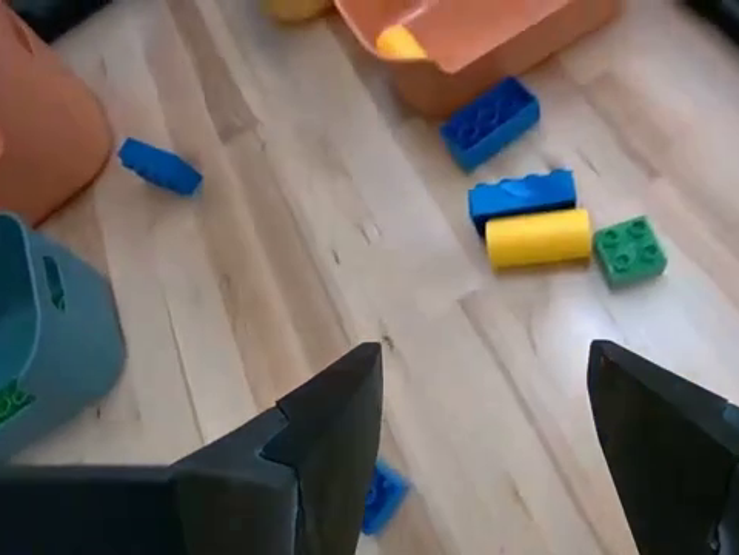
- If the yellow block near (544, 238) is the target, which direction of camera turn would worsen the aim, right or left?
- left
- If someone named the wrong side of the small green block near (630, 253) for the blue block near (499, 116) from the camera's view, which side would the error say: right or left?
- right
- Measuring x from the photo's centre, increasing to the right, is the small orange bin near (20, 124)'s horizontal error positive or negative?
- negative
